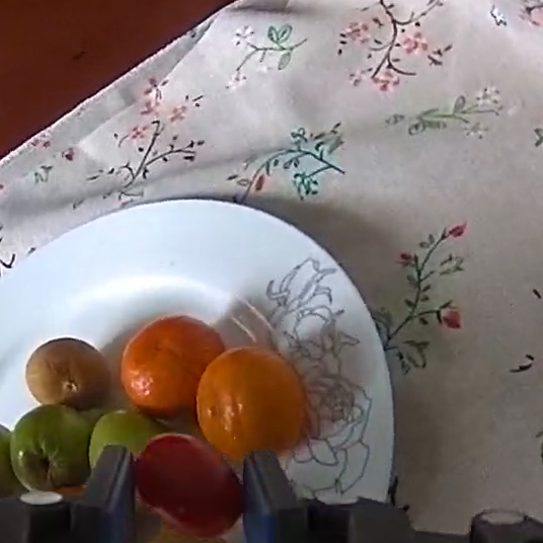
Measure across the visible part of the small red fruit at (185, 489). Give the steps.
Physical size ≈ 1.6 cm
Edges: (162, 518), (216, 453)
Apparent size = √((216 − 162)² + (518 − 453)²) = 85 px
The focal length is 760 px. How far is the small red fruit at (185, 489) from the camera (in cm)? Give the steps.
Distance from the camera = focal length × physical size ÷ apparent size = 760 × 1.6 ÷ 85 = 14.3 cm
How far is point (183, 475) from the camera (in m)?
0.134
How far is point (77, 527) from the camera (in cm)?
10.2
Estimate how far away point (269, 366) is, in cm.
20.2
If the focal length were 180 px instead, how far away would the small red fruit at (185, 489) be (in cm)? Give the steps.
Distance from the camera = focal length × physical size ÷ apparent size = 180 × 1.6 ÷ 85 = 3.4 cm
